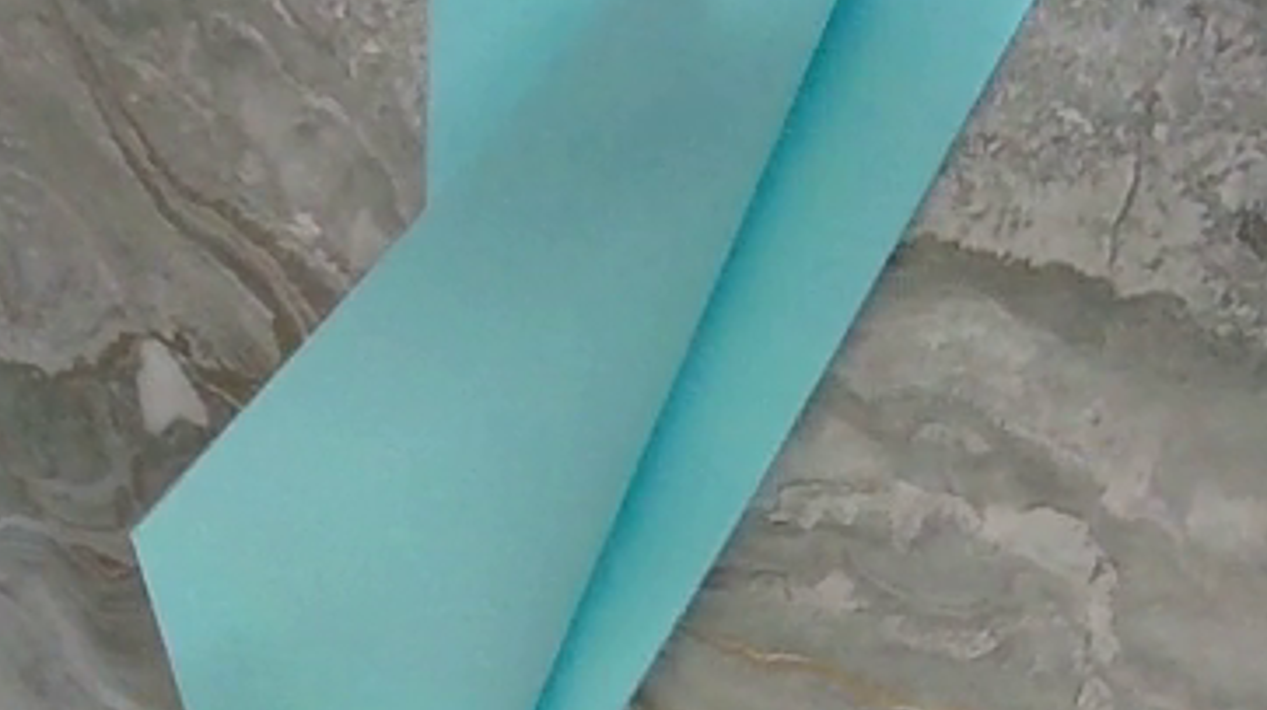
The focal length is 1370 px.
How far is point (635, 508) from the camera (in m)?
0.17
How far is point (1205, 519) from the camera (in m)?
0.13
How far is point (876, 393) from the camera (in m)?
0.15
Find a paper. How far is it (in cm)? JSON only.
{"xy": [421, 571], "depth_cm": 17.2}
